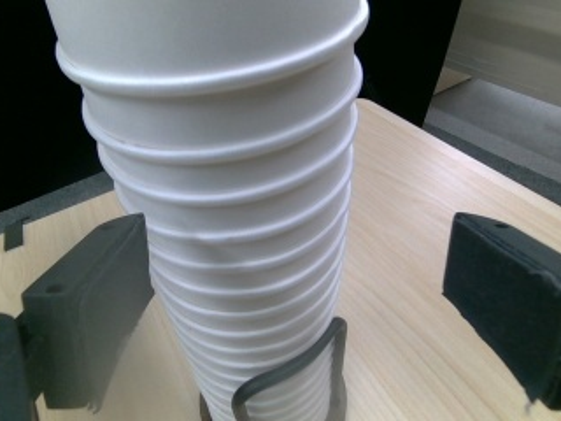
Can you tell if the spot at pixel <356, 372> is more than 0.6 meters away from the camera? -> No
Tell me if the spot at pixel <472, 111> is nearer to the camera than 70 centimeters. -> No
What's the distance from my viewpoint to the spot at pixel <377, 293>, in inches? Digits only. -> 14
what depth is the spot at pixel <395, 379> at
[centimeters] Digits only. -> 29
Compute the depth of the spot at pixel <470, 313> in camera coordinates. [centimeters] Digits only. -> 9
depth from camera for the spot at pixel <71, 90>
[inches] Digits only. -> 44
